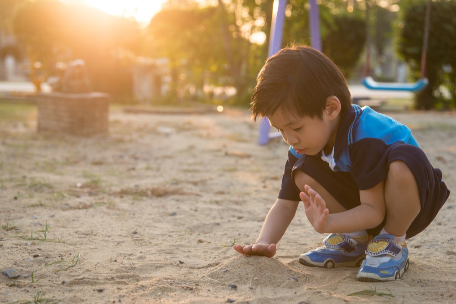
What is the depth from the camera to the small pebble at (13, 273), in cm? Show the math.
Edges: (6, 273), (19, 273)
Physical span across the view: about 5.3 cm
Span in the image = 19 - 6 = 13 px
Focal length: about 400 px
Distance from the camera = focal length * physical span / span in the image = 400 * 5.3 / 13 = 163.1 cm
